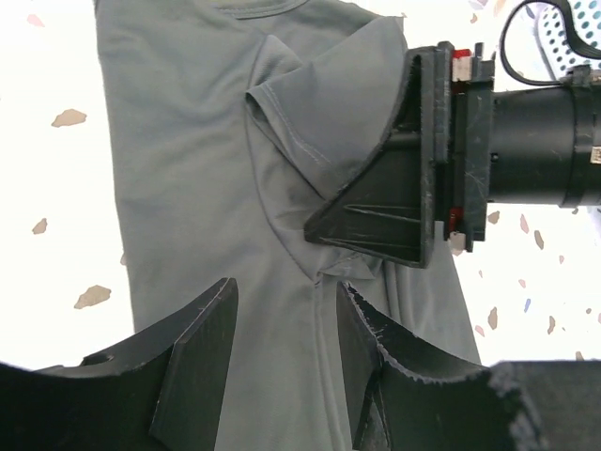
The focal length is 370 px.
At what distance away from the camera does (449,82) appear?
0.500ft

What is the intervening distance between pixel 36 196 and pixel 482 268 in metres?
0.330

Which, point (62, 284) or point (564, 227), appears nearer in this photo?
point (62, 284)

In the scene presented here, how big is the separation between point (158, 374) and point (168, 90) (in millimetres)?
224

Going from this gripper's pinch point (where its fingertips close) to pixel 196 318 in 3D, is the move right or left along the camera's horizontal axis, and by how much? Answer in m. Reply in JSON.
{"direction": "left", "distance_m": 0.022}

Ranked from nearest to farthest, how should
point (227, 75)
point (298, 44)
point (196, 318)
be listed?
point (196, 318) → point (227, 75) → point (298, 44)

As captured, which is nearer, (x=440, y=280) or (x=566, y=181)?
(x=566, y=181)

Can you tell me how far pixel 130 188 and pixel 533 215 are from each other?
363mm

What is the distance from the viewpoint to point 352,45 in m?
0.317

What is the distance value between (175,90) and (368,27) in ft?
0.621

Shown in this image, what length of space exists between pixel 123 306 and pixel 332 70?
236mm

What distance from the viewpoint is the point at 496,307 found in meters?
0.315

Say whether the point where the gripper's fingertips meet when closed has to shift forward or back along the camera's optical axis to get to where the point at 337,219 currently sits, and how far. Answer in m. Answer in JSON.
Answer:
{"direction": "forward", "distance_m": 0.065}

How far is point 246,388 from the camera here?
215mm

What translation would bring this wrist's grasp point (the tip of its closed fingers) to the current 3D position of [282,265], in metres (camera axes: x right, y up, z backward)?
(-0.008, 0.000, -0.093)

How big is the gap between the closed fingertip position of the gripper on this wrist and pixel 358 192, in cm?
7.8

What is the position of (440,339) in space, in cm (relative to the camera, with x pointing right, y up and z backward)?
(10.3, -8.5, -27.9)

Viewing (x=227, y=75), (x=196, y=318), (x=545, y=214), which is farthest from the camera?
(x=545, y=214)

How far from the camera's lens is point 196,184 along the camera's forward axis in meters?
0.237

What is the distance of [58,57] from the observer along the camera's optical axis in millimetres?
222

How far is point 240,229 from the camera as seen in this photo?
24.1cm

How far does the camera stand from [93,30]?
23.4 cm

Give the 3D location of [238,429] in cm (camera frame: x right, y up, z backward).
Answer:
(-3.9, -11.6, -20.9)

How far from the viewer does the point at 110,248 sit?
20.9 cm

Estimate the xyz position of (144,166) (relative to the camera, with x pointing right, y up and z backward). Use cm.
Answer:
(-10.1, 3.8, -22.7)

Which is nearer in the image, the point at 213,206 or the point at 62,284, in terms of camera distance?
the point at 62,284

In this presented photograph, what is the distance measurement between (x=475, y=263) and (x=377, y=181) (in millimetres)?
175
